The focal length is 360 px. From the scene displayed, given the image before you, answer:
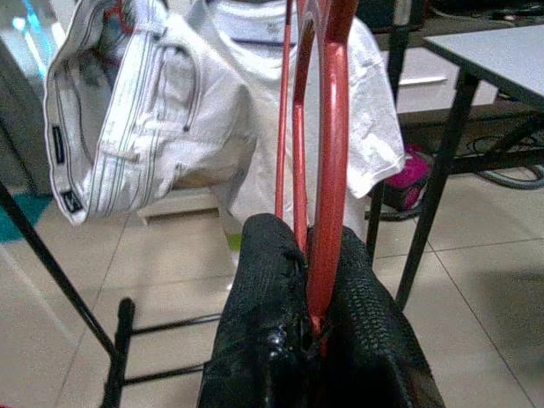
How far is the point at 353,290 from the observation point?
6.2 cm

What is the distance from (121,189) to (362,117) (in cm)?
34.7

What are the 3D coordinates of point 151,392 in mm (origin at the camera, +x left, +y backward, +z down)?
(285, -845, 447)

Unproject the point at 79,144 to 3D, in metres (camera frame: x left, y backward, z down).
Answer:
(0.287, -0.530, -0.088)

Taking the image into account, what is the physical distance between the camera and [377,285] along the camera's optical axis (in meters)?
0.07

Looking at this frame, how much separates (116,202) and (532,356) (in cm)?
98.3

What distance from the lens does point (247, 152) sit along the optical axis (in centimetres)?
51.8

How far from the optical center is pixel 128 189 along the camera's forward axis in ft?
1.59

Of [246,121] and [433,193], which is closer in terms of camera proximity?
[246,121]

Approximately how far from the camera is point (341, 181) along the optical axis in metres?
0.05

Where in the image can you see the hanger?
[331, 152]

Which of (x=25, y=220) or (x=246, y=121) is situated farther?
(x=25, y=220)

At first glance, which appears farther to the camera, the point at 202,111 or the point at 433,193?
the point at 433,193

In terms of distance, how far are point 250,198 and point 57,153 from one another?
0.939ft

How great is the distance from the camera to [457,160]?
0.71 meters

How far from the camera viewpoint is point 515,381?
821mm

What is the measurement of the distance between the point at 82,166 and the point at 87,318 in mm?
425

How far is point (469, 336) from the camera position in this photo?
0.90 meters
